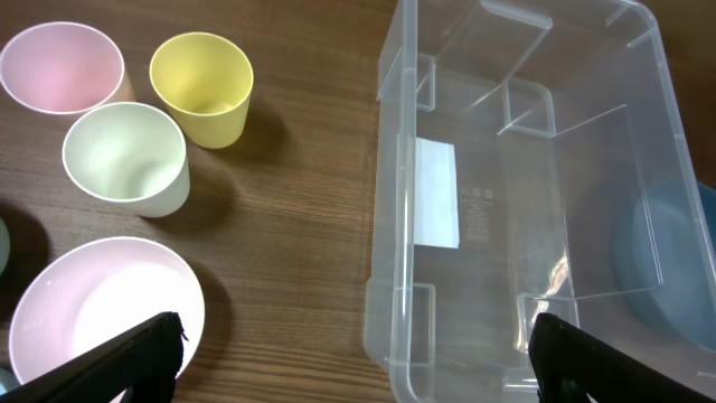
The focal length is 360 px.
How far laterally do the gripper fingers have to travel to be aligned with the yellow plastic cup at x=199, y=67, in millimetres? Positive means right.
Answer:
-141
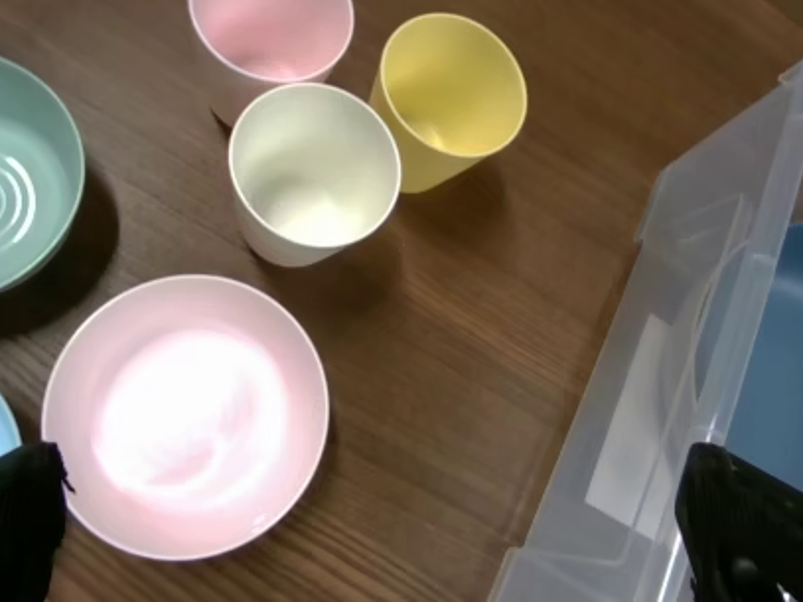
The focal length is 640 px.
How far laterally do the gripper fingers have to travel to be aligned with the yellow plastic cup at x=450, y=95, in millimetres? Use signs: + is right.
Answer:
43
